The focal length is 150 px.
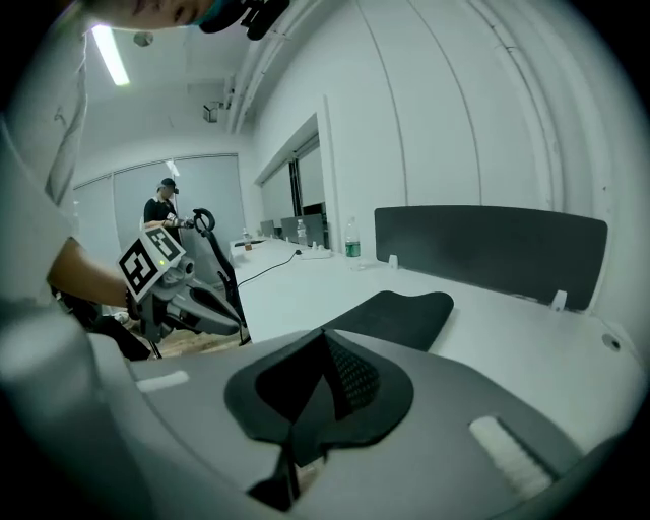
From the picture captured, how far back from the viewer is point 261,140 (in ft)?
5.88

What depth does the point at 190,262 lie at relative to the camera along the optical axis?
188 millimetres

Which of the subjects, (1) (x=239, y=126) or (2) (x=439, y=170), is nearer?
(2) (x=439, y=170)

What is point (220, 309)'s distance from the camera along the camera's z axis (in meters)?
0.21

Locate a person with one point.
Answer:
[160,208]

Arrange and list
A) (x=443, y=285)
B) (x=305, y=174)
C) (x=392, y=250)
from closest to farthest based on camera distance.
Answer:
(x=443, y=285), (x=392, y=250), (x=305, y=174)

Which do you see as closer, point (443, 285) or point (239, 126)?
point (443, 285)

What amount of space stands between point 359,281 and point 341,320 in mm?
217

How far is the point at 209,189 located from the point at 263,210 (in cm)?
98.8

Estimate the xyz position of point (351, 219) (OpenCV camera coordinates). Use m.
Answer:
(0.105, -0.148, 0.592)

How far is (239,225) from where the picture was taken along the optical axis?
2.43 m

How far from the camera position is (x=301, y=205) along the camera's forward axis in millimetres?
1634

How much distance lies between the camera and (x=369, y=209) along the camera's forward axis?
0.77 m

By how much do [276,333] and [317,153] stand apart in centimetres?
140.8

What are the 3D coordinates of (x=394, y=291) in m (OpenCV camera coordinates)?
(0.211, 0.106, 0.438)

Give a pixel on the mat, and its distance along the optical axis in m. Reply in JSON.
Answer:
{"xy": [398, 317], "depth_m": 0.304}

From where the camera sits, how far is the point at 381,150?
2.025 ft

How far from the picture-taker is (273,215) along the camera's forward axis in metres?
2.26

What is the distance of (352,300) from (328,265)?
1.079 feet
